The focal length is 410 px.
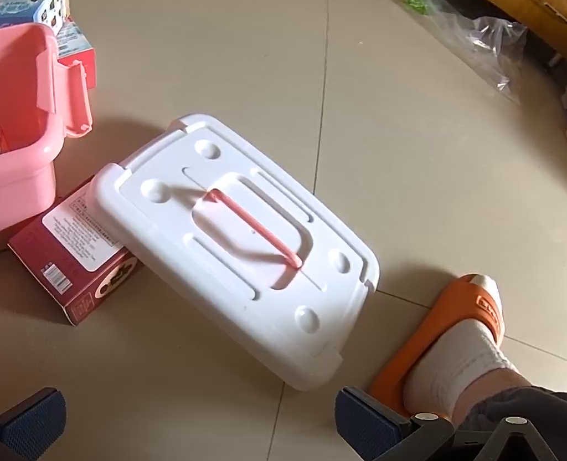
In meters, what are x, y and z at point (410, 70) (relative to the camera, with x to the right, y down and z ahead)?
(0.255, -0.311, 0.737)

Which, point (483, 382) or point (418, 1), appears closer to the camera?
point (483, 382)

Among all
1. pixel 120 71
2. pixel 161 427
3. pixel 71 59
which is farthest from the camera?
pixel 120 71

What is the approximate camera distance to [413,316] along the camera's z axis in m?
0.466

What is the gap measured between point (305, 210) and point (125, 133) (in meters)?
0.228

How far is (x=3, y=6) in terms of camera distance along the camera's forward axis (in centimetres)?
33.5

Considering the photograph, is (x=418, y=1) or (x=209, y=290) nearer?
(x=209, y=290)

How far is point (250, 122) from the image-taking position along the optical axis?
1.727 feet

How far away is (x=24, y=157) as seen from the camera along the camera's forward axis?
0.237m

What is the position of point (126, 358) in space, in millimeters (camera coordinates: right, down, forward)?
(-139, 114, 340)

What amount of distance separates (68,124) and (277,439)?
33.4cm

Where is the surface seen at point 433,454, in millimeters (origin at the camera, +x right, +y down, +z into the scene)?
(33, 43, 72)

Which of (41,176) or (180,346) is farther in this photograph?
(180,346)

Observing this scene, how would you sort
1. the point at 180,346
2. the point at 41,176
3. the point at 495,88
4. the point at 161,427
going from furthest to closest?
the point at 495,88, the point at 180,346, the point at 161,427, the point at 41,176

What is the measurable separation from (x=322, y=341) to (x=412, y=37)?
29.46 inches

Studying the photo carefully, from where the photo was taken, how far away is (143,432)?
31.4cm

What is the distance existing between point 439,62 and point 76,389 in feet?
2.896

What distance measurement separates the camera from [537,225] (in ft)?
2.164

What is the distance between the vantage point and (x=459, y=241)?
1.818 feet

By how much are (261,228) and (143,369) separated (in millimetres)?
169

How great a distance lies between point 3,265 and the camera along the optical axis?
1.109 feet

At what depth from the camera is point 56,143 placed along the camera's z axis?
0.832 feet

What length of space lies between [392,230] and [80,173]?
1.240 feet
